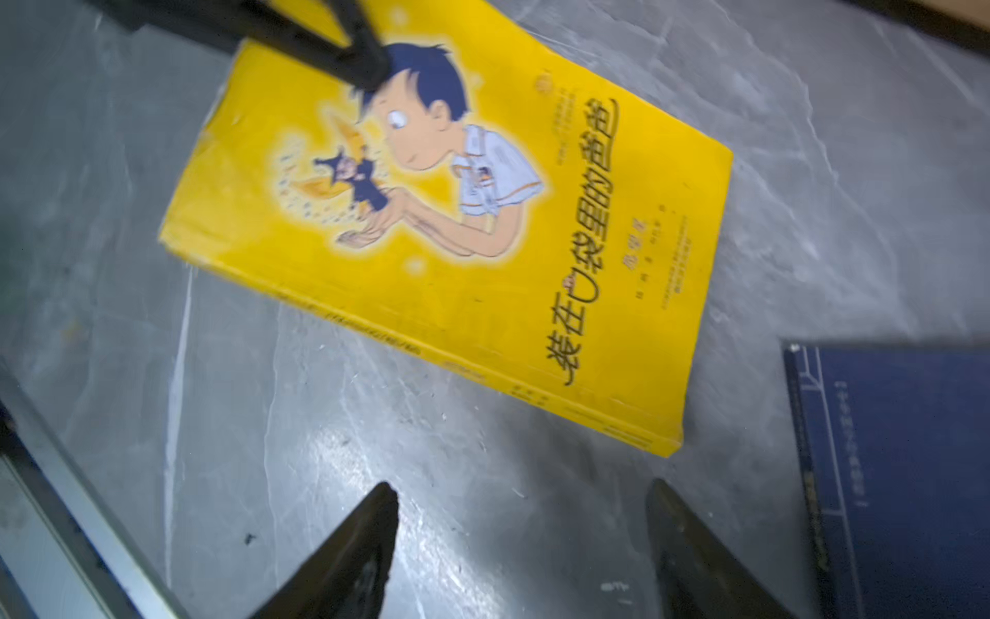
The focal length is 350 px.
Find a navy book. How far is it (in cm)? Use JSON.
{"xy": [892, 409], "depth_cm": 15.2}
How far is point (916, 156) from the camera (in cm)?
20.2
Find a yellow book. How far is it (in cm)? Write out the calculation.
Pixel: (486, 211)
Edges: (227, 85), (707, 286)
Size in the image = √((707 - 227)² + (286 - 85)²) = 520 px
Real size ≈ 21.3 cm
Distance = focal length · real size / size in the image = 350 · 21.3 / 520 = 14.3 cm
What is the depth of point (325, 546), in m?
0.068
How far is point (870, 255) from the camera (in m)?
0.186
